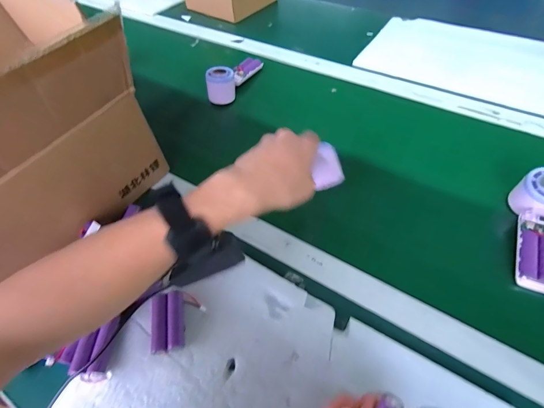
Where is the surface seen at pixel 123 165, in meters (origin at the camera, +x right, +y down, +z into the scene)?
(-0.211, -0.055, 0.454)

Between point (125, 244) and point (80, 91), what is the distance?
20.1cm

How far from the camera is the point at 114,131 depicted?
1.371 feet

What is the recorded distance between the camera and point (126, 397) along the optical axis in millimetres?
339

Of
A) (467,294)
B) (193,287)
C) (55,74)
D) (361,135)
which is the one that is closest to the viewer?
(55,74)

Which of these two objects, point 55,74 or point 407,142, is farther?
point 407,142

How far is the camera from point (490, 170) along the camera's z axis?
1.691 ft

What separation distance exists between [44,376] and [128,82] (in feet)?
1.167

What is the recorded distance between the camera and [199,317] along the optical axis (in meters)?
0.382

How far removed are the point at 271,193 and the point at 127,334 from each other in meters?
0.243

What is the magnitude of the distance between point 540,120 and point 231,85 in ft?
1.880

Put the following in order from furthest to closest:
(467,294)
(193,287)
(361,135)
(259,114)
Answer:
(259,114), (361,135), (467,294), (193,287)

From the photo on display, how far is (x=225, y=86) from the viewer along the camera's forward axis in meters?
0.643

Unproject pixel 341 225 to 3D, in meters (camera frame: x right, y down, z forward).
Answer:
(0.132, 0.041, 0.609)

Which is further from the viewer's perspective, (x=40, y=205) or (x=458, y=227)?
(x=458, y=227)

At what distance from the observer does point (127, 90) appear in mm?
404

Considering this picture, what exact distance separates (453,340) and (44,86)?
51.3 cm

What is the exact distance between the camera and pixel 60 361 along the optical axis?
36.0 centimetres

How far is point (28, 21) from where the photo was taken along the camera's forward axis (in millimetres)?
505

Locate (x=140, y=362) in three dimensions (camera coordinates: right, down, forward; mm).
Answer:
(-146, 177, 357)

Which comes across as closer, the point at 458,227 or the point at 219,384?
the point at 219,384

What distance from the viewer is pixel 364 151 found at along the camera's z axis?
61.2 centimetres

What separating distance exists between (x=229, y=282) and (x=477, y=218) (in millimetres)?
404
